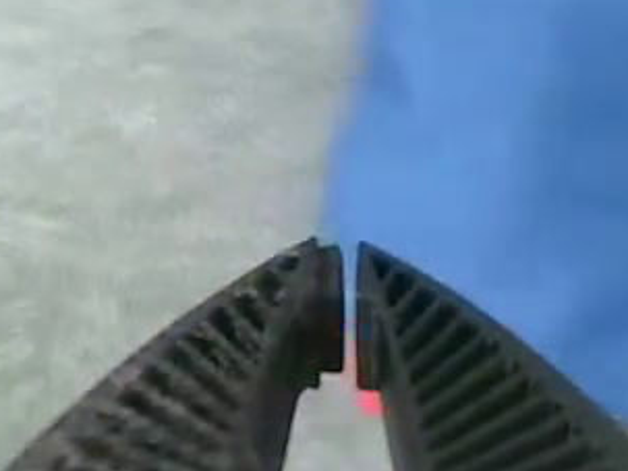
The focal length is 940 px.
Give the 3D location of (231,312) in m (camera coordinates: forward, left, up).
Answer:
(0.117, 0.010, -0.009)

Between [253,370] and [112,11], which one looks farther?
[112,11]

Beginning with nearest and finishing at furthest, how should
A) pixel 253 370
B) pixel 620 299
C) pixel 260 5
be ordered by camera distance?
pixel 253 370 → pixel 620 299 → pixel 260 5

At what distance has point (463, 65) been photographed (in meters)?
0.23

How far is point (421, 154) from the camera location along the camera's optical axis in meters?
0.24

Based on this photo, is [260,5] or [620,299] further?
[260,5]

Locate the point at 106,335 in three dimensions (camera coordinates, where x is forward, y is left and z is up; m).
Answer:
(0.289, 0.061, -0.029)

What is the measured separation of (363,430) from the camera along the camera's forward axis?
285 mm

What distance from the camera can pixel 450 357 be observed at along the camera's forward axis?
0.11m

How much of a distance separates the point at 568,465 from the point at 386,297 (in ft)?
0.12

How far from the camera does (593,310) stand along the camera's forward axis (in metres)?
0.22

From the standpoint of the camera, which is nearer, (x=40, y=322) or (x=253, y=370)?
(x=253, y=370)

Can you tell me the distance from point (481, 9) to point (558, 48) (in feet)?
0.07

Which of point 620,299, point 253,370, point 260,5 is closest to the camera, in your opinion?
point 253,370

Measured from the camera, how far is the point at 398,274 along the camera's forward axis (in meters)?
0.13

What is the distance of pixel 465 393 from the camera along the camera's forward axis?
0.345ft

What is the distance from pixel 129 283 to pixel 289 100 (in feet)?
0.24

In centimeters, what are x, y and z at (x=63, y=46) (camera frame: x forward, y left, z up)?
(29.1, 7.6, 5.8)

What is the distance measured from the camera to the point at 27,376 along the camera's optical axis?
0.29 metres

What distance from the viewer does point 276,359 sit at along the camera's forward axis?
112 mm

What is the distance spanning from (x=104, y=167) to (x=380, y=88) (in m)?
0.09

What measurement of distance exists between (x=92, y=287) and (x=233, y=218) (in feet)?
0.15

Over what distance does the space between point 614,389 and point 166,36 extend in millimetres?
166
